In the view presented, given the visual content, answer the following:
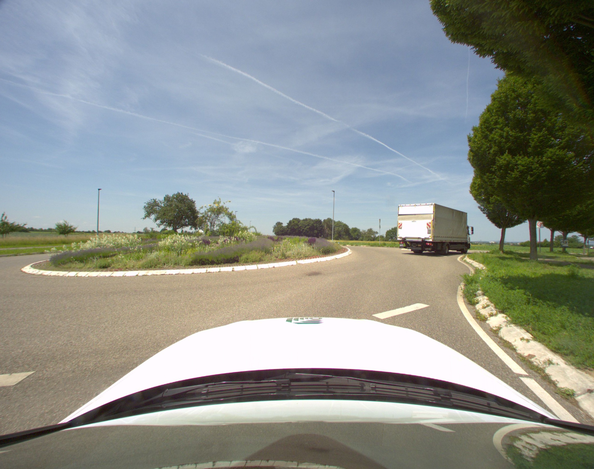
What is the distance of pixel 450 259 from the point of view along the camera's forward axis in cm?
1320

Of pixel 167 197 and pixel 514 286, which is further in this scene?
pixel 167 197

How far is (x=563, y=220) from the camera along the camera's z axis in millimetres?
19865

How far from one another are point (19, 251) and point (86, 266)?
64.8 ft

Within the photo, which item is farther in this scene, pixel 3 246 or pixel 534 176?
pixel 3 246

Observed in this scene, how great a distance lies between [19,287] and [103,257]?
4.30m

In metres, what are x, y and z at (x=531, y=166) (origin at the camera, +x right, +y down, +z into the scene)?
(9.04, -2.59, 8.72)

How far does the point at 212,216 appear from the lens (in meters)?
19.9

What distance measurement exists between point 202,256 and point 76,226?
4195 centimetres

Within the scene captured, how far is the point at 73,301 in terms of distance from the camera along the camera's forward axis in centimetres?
527

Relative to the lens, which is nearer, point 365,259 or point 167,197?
point 365,259

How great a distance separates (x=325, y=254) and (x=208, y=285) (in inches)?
312

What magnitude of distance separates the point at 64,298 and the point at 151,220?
60.4 metres

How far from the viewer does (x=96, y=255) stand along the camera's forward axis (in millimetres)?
10870

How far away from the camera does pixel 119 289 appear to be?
6239mm

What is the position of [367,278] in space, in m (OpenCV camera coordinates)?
(2.27, 1.52, 7.59)

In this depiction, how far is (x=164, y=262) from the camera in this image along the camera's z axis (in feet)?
32.9

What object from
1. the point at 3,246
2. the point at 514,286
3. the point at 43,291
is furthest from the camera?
the point at 3,246

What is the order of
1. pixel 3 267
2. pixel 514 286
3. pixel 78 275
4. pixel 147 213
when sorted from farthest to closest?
pixel 147 213 > pixel 3 267 > pixel 78 275 > pixel 514 286

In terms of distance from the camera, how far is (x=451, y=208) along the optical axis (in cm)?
1685

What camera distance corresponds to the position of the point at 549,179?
9224 millimetres

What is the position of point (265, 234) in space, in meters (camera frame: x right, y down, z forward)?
(-3.70, 0.12, 23.33)

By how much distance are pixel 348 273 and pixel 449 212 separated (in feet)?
42.0
